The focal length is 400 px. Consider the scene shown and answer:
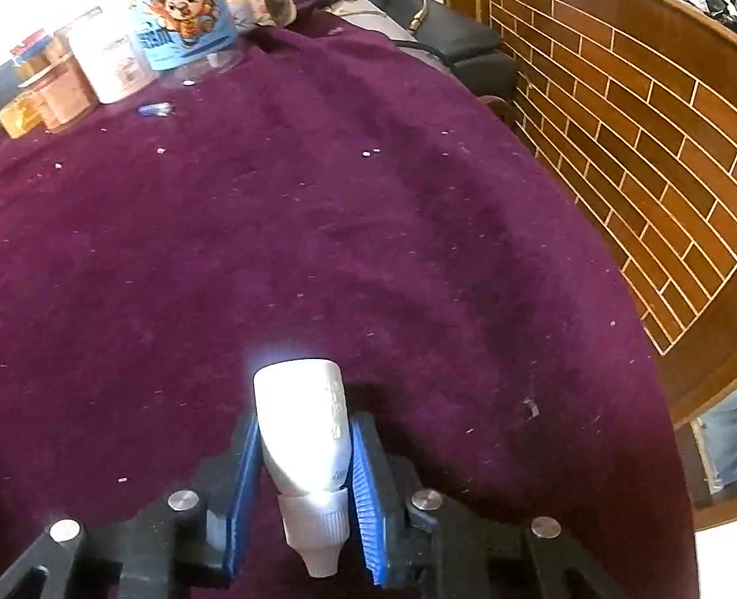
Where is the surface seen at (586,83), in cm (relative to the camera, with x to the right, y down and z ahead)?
(47.2, -44.5, 65.1)

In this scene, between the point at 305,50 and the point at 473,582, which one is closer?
the point at 473,582

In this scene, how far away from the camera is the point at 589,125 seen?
2.305 feet

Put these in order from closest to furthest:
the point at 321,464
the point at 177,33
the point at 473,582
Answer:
the point at 473,582
the point at 321,464
the point at 177,33

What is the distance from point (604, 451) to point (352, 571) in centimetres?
9.2

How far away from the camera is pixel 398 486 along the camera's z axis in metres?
0.087

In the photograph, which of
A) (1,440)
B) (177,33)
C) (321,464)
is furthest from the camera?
(177,33)

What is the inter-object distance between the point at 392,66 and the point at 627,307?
0.707 feet

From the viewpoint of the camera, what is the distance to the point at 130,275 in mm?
181

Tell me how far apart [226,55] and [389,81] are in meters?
0.204

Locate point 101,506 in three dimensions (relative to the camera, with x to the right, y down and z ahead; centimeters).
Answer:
(-10.0, 8.0, 11.3)

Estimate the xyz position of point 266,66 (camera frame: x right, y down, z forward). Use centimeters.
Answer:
(-7.9, -20.3, 29.5)

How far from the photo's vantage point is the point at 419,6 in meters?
1.028

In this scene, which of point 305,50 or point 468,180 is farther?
point 305,50

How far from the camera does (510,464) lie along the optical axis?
0.381ft

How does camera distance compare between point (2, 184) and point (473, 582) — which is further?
point (2, 184)

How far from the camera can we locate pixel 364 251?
0.577 ft

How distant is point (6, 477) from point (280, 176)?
219mm

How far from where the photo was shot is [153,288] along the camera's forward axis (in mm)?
174

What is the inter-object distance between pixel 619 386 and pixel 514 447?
49 millimetres

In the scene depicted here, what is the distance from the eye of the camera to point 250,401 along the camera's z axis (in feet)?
0.453

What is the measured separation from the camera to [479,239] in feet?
0.528

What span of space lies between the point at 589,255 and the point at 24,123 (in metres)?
0.670
